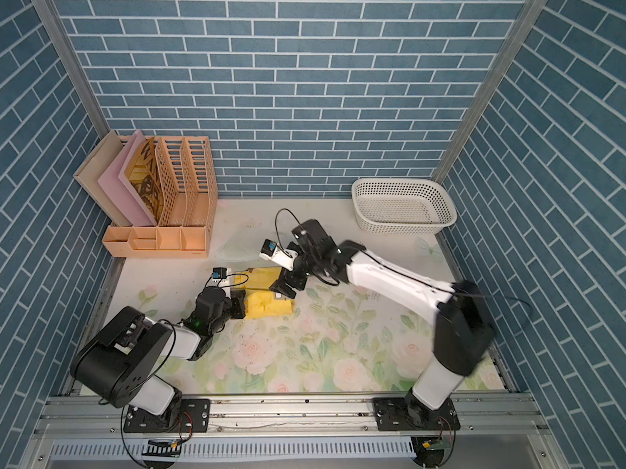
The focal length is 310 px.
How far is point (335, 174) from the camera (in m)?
1.18
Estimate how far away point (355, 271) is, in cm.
58.7
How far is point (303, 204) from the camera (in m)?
1.21
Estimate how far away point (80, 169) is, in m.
0.88
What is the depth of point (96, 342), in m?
0.47
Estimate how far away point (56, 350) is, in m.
0.81
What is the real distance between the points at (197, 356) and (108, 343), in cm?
25.8
